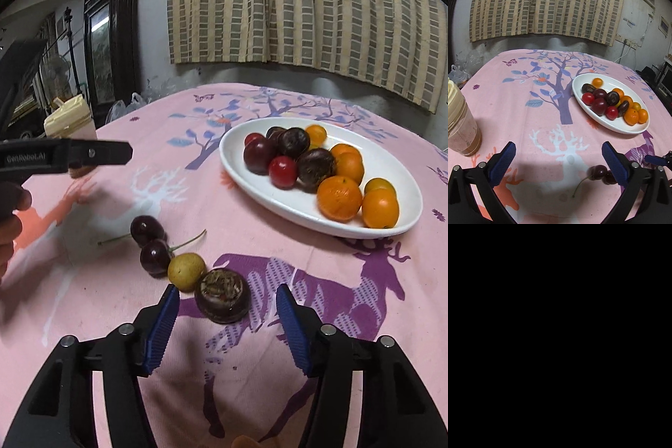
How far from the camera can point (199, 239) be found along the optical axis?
179mm

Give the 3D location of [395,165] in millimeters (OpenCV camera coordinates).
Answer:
(243, -88, 220)

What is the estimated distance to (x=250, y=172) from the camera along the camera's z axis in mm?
232

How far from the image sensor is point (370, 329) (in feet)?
0.366

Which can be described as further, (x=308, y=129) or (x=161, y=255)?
(x=308, y=129)

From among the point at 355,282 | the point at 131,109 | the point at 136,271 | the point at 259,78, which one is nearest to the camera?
the point at 355,282

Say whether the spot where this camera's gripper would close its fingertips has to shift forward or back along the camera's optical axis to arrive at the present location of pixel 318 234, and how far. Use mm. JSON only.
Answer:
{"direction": "forward", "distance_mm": 48}

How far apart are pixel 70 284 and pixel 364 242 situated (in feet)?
0.899

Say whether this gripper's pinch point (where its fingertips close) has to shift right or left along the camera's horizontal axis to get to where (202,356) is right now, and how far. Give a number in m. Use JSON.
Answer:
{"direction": "left", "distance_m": 0.018}

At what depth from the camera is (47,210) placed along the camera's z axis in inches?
9.05

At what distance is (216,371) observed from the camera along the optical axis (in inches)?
4.27

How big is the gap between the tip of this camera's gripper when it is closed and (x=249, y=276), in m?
0.031

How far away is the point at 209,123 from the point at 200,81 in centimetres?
102.9

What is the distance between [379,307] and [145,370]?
161mm

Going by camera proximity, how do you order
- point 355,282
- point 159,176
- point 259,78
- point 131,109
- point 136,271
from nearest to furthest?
1. point 355,282
2. point 136,271
3. point 159,176
4. point 259,78
5. point 131,109

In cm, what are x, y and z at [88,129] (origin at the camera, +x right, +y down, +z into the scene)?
(-20.9, -14.8, 25.6)

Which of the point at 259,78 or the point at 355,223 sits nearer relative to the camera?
the point at 355,223

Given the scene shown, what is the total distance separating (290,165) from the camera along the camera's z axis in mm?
199

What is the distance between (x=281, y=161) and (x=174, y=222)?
121 millimetres

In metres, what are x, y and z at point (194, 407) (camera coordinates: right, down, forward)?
(-0.018, 0.109, 0.091)

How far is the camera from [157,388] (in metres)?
0.099

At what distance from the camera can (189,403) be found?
9.2 centimetres

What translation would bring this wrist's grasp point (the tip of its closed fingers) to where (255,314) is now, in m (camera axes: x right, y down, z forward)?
(0.018, 0.019, 0.007)

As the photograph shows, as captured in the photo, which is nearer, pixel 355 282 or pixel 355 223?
pixel 355 282

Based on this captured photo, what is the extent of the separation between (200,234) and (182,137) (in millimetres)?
218

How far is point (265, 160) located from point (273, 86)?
98.4 centimetres

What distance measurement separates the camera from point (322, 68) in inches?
27.56
